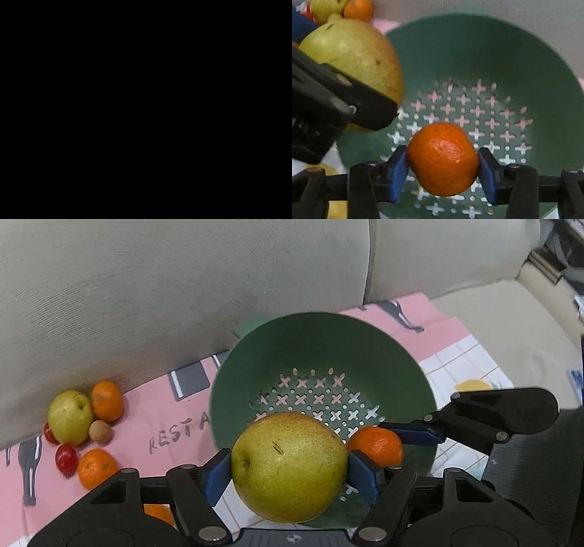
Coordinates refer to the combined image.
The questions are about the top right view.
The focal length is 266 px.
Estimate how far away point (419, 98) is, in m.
0.269
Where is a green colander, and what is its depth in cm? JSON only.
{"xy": [564, 78], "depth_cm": 21.6}
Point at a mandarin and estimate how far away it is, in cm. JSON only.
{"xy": [443, 158], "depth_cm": 12.1}
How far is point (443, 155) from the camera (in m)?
0.121
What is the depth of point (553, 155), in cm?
21.4
